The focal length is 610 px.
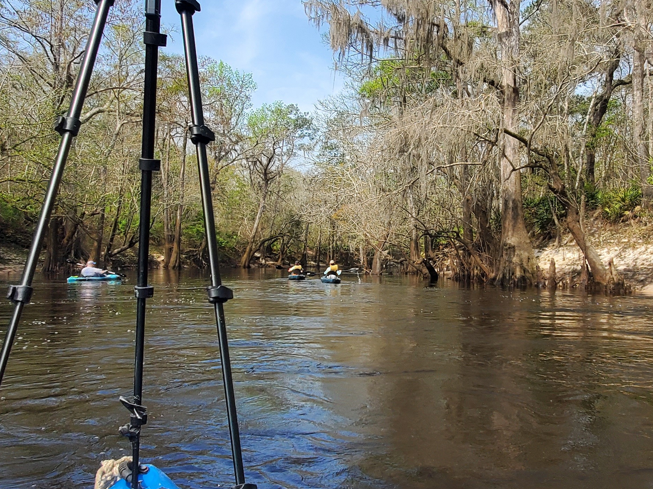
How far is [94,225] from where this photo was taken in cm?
2969

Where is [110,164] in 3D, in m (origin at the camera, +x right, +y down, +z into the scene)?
(-7.78, -3.04, 24.23)

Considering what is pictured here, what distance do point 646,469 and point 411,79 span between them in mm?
21488

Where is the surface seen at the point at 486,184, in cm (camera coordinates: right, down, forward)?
(464, -172, 1677)

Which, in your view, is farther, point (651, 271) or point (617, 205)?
point (617, 205)

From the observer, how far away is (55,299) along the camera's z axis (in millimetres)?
14450

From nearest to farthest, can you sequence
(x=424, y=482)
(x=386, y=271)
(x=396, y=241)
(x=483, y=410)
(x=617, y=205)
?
(x=424, y=482) → (x=483, y=410) → (x=617, y=205) → (x=396, y=241) → (x=386, y=271)

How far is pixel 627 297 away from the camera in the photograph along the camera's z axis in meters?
14.8

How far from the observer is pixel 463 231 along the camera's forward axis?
2088 centimetres

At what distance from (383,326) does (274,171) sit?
29054mm

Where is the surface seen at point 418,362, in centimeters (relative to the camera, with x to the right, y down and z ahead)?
(101, 122, 632)

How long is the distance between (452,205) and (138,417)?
1892 cm

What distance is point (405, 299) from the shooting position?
15.5 metres

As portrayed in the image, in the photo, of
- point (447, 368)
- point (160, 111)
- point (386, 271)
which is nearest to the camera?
point (447, 368)

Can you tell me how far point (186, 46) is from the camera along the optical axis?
187 cm

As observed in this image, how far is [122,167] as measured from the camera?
2438cm

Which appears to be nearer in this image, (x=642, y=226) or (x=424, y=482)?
(x=424, y=482)

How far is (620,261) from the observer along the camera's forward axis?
56.4ft

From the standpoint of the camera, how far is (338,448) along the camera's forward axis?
11.8 ft

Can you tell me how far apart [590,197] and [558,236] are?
209 cm

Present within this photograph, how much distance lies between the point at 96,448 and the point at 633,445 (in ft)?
9.97

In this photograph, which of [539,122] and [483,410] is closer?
[483,410]

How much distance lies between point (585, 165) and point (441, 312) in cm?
864
